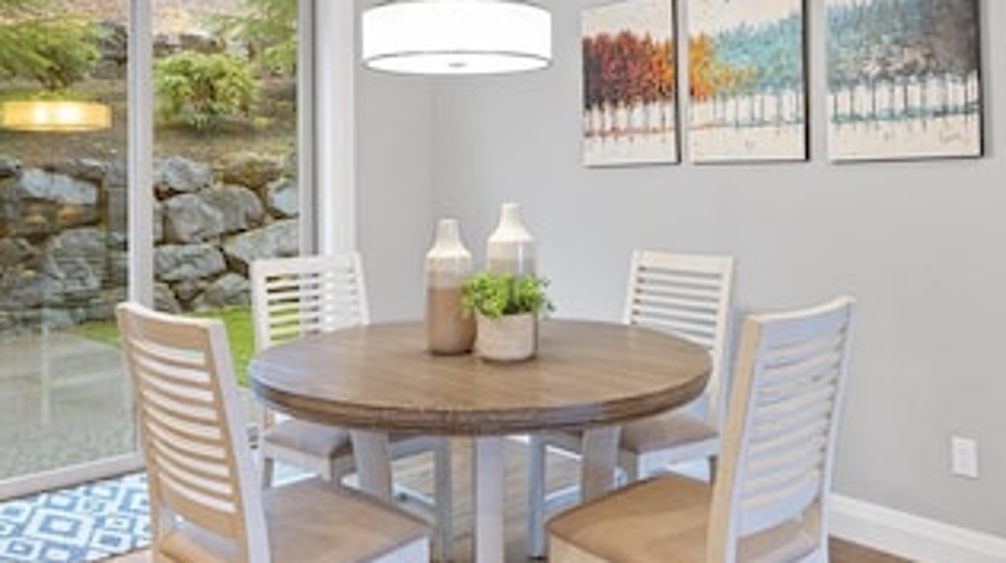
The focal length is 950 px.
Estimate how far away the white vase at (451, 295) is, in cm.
251.2
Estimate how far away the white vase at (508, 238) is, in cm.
244.9
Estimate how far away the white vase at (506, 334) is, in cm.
240.0
